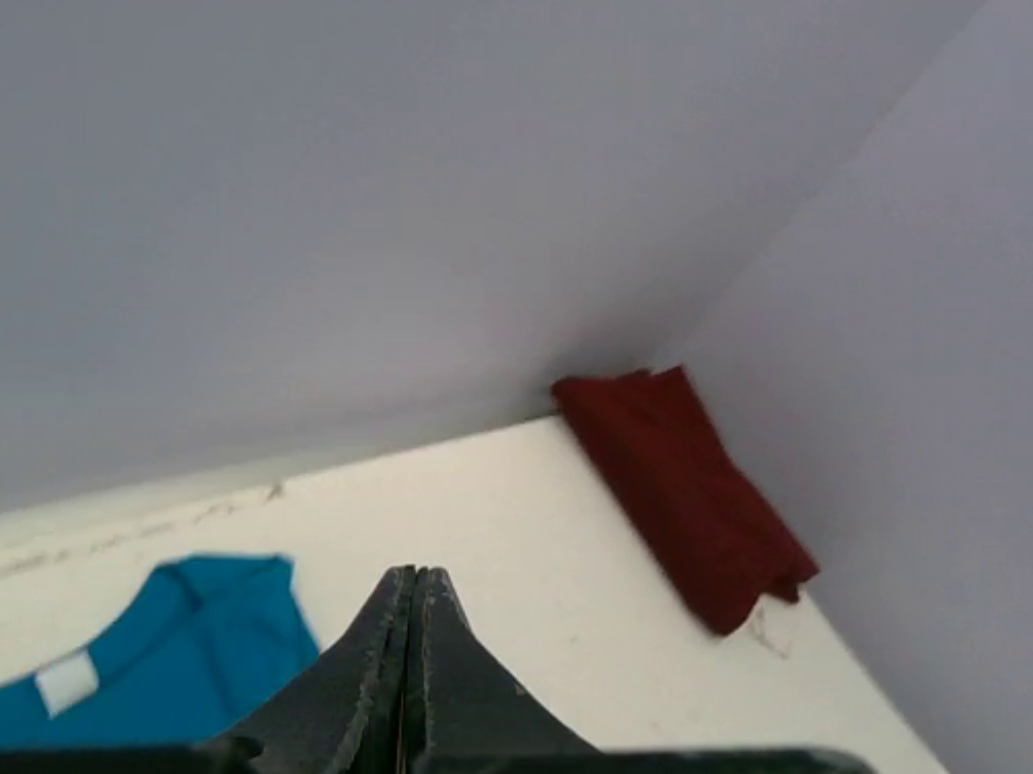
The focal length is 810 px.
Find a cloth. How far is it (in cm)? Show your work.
Position in the image: (708, 528)
Endpoints: (611, 379), (759, 595)
Apparent size = sqrt((759 - 611)**2 + (595 - 379)**2) = 262 px
True size ~ 23.8 cm
Depth = focal length * true size / apparent size = 810 * 23.8 / 262 = 73.6 cm
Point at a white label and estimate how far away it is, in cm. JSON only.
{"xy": [64, 682], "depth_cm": 41.2}
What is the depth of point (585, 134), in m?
0.450
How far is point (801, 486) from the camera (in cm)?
79.1
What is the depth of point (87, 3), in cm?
24.8
